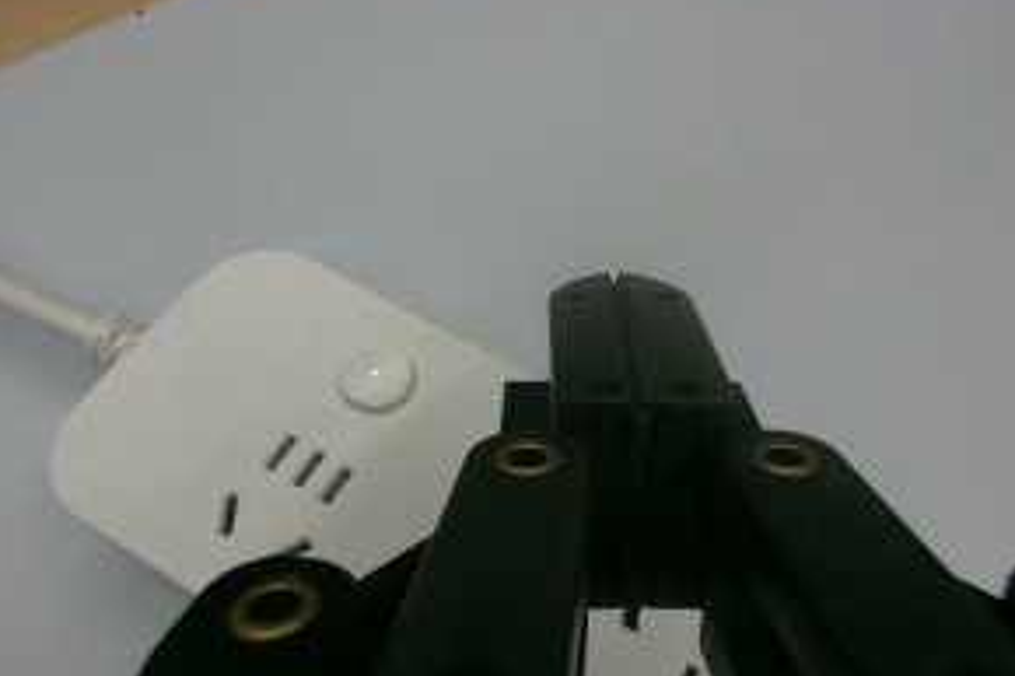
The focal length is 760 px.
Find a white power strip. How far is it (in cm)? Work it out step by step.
Pixel: (274, 436)
Edges: (179, 583), (367, 292)
Span in the image = √((367 − 179)² + (583 − 292)²) = 346 px
Real span ≈ 6.7 cm
Distance from the camera = focal length × real span ÷ span in the image = 760 × 6.7 ÷ 346 = 14.7 cm
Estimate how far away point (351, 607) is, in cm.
6.3
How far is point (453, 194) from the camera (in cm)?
21.8
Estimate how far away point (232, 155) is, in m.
0.220
